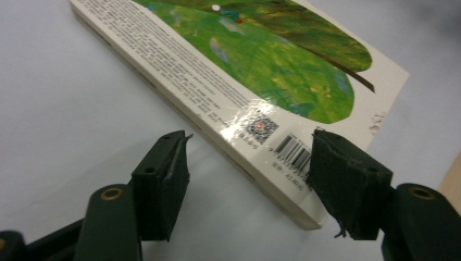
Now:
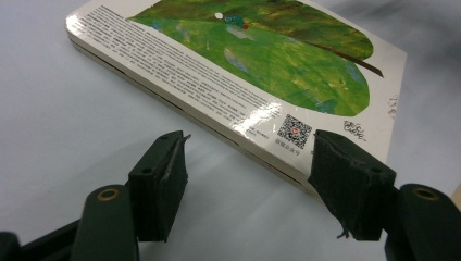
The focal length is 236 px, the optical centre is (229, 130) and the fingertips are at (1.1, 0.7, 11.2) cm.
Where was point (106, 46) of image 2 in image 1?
[98, 18]
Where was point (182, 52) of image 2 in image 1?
[168, 34]
